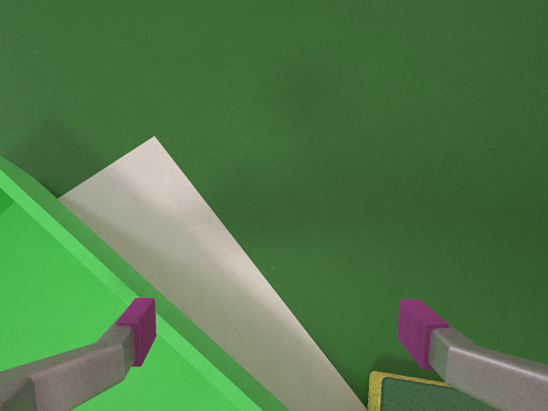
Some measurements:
Question: how far apart the surface at 215,321 and the surface at 274,292
Answer: 4.5 cm

Question: Estimate the camera's range to the surface at 521,342.
Answer: 27.0 cm

Question: Depth estimate for the surface at 274,292, please.
Answer: 24.8 cm

Question: does the surface at 215,321 exceed 10 cm in distance from the camera
Return a boolean.
Answer: True

Question: How far does the surface at 185,68 lie from the point of view of this shot?
Answer: 28.1 cm

Question: Can you tell how far the surface at 489,110 is from the camera?
Answer: 31.8 cm

Question: Is the surface at 384,312 less than 17 cm from the camera? Return a boolean.
Answer: False

